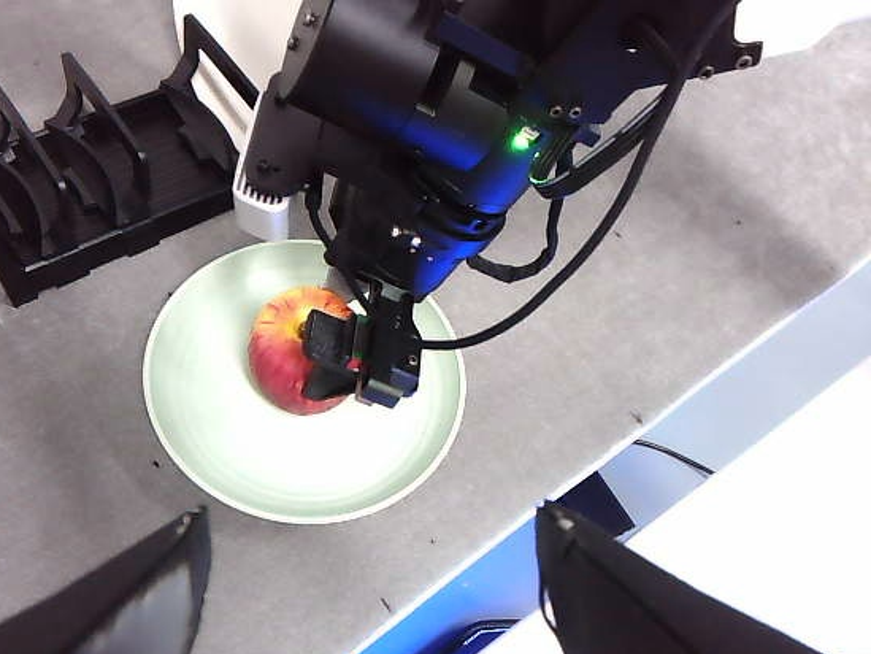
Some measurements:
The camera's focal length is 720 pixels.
Which sideways direction, left or right, would bring the gripper nearer to the apple as the camera sees it?
left
Starting at the middle of the photo, does the path to the apple head towards or away from the left border?
towards
